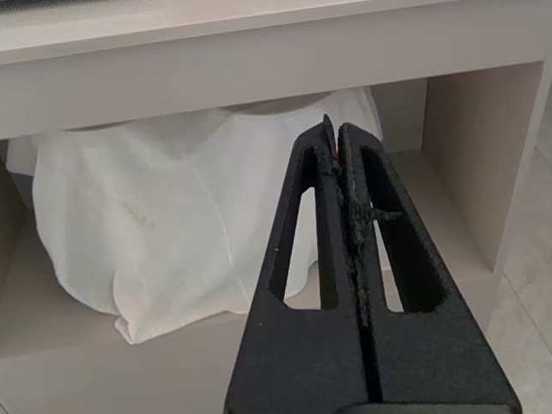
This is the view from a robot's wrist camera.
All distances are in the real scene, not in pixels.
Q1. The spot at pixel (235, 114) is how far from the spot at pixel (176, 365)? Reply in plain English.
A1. The spot at pixel (176, 365) and the spot at pixel (235, 114) are 0.442 metres apart.

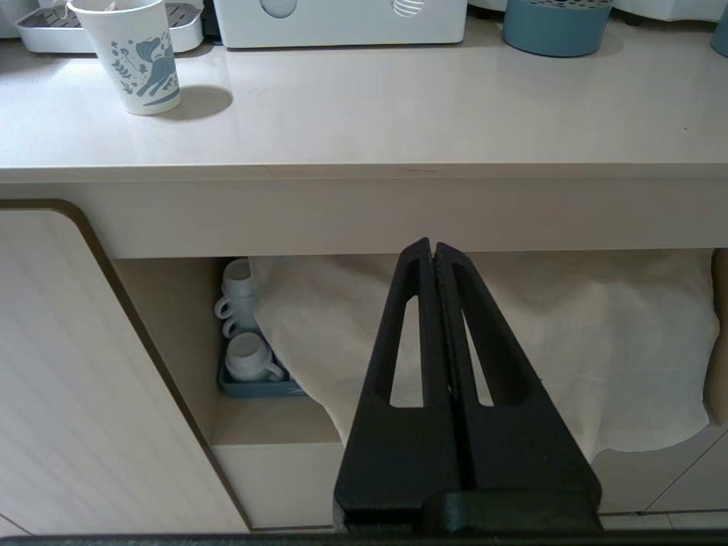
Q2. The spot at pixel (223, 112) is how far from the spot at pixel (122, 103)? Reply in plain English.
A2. The spot at pixel (122, 103) and the spot at pixel (223, 112) are 0.102 metres apart.

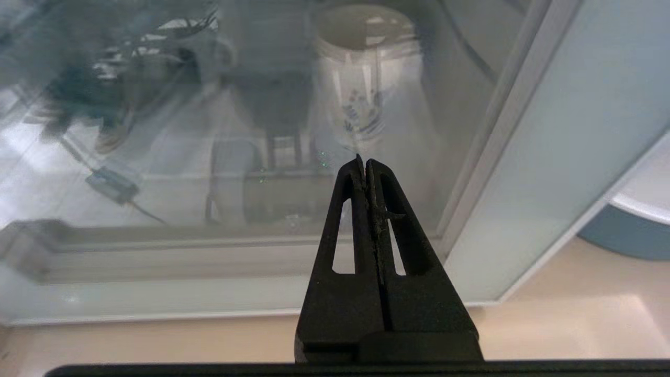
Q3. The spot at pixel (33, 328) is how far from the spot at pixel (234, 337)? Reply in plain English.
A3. The spot at pixel (234, 337) and the spot at pixel (33, 328) are 0.163 metres apart.

